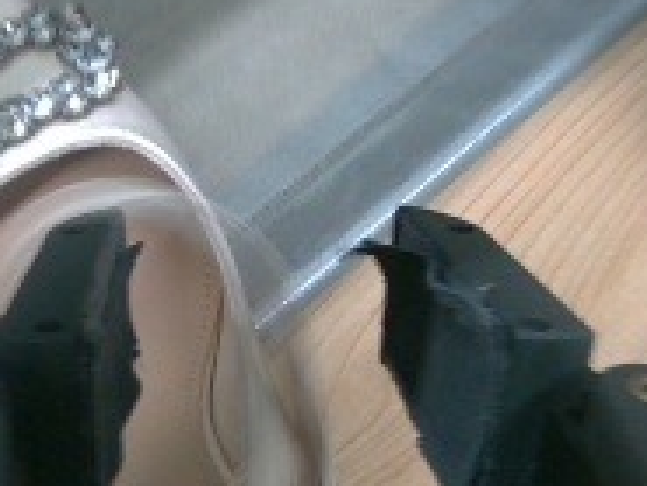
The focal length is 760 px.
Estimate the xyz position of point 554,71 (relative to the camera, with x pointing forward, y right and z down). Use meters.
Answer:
(0.226, 0.063, -0.047)

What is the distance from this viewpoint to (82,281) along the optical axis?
0.09 meters

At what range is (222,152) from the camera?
0.711 ft

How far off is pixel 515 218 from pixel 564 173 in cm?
1.9

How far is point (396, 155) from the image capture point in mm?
216

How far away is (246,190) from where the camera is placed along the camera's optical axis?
0.694ft

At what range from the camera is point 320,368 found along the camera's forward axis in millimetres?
192

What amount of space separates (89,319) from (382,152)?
0.477 ft

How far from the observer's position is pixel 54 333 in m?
0.08

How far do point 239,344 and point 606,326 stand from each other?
0.298ft

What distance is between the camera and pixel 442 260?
0.10 m

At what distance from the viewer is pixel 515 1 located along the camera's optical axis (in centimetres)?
23.8

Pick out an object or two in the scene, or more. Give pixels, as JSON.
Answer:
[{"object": "rhinestone buckle", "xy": [1, 89]}]

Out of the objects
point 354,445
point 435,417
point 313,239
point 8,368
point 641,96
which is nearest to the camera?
point 8,368

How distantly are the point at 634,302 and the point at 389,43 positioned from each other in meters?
0.10

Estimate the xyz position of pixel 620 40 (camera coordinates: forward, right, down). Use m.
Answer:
(0.235, 0.083, -0.057)

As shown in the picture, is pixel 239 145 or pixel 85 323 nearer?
pixel 85 323

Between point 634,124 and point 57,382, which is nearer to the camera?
point 57,382
